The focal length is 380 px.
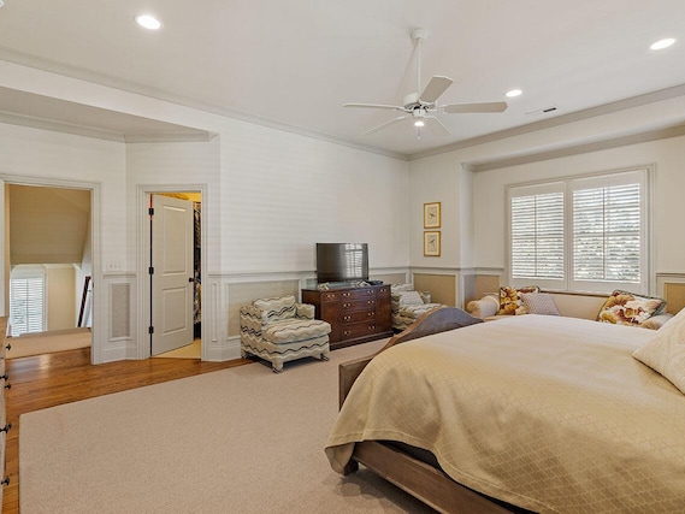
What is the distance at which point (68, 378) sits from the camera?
153 inches

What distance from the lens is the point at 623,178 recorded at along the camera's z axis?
4777 mm

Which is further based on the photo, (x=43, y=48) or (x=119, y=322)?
(x=119, y=322)

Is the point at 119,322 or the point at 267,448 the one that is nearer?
the point at 267,448

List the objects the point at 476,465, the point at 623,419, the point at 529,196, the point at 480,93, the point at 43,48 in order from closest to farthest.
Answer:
1. the point at 623,419
2. the point at 476,465
3. the point at 43,48
4. the point at 480,93
5. the point at 529,196

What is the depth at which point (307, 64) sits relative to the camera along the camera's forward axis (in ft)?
11.4

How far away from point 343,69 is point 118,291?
12.1ft

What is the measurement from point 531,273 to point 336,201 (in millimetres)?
3117

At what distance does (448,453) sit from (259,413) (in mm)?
1886

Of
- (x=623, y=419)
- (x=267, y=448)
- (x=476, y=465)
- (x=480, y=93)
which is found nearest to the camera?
(x=623, y=419)

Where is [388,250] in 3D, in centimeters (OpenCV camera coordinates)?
(79, -11, 651)

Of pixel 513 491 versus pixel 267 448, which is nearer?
pixel 513 491

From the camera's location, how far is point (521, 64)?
354 cm

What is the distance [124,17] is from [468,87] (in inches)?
126

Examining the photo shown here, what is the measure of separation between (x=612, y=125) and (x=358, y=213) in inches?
136

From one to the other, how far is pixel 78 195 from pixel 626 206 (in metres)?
7.98

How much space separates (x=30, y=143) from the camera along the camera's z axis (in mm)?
3999

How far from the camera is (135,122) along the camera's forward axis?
4.10m

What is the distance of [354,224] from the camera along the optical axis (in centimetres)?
602

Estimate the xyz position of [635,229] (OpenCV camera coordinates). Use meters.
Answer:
(3.61, -0.34, 4.69)

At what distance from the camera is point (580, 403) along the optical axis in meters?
1.36

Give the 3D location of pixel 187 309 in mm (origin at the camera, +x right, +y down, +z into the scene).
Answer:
(-2233, 759, 5350)

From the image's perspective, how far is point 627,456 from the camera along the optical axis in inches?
45.5
